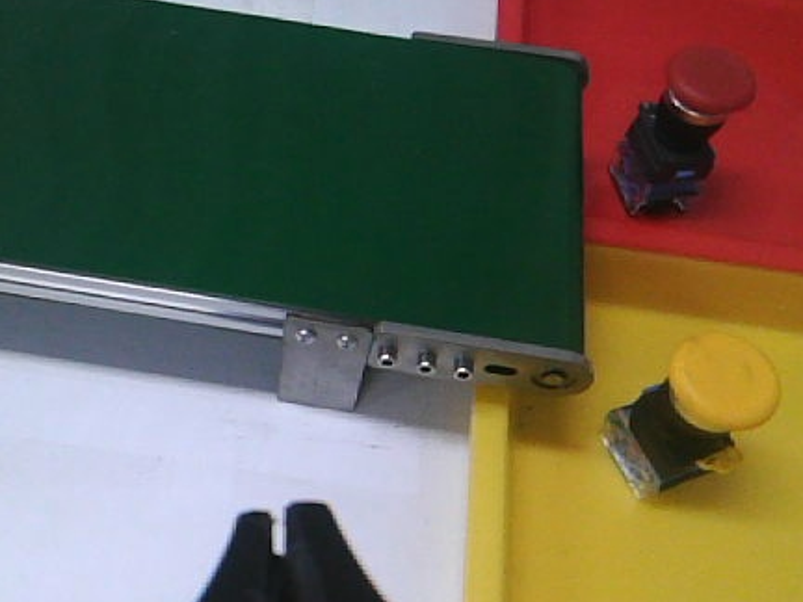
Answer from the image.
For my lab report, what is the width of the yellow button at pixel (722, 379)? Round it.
around 4 cm
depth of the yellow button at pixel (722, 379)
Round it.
around 33 cm
